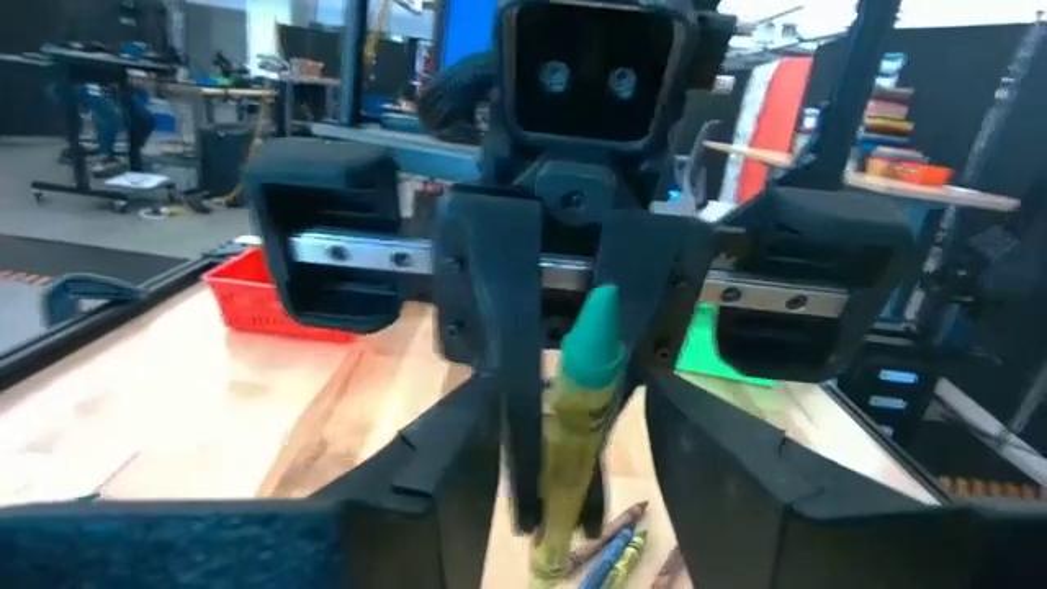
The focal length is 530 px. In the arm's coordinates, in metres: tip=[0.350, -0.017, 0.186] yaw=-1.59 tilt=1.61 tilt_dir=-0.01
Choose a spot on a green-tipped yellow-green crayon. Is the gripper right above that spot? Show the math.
Green-tipped yellow-green crayon: pixel (579, 395)
Spot straight below the gripper: (577, 391)
Offset right in the image ≈ 0.000 m
Offset up in the image ≈ -0.002 m
Image right, in the arm's axes = (cos(yaw), sin(yaw)) = (cos(-1.59), sin(-1.59)) = (-0.019, -1.000)
Image up, in the arm's axes = (-sin(yaw), cos(yaw)) = (1.000, -0.019)
Move = offset right · image right + offset up · image up = 0.000 · (-0.019, -1.000) + (-0.002) · (1.000, -0.019) = (-0.002, 0.000) m
Goal = tip + move = (0.350, -0.017) + (-0.002, 0.000) = (0.348, -0.017) m
Length of the move = √((-0.002)² + 0.000²) = 0.002 m
Lined up (within 0.02 m)? 0.002 < 0.02, so yes
